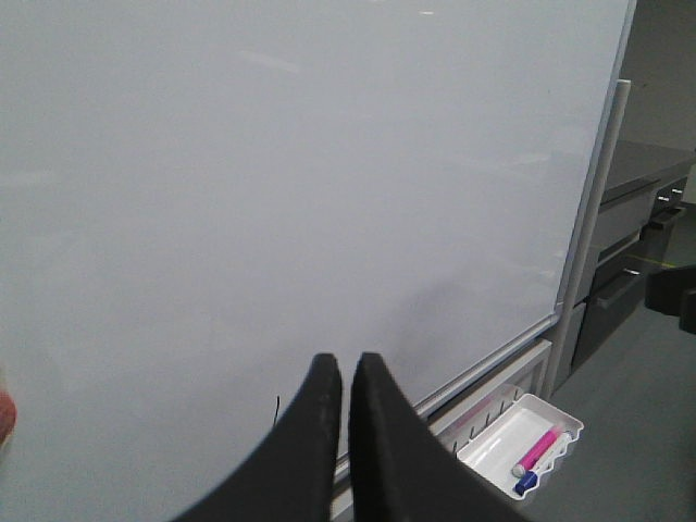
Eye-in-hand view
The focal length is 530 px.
Input: From the camera's point of view, is the spot at [520, 423] or the spot at [394, 96] farther away? Format: JSON
Output: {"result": "spot at [520, 423]"}
Input: Please report the distance between the lens and the spot at [99, 49]. Report lengths in cm. Format: JSON
Output: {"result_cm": 20.7}
Input: distance camera the spot at [252, 359]
Report lengths in cm. Format: JSON
Output: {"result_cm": 31.7}
Input: Please tell me the depth of the spot at [113, 449] as seen from the camera. Report lengths in cm. Format: JSON
Output: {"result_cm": 26.2}
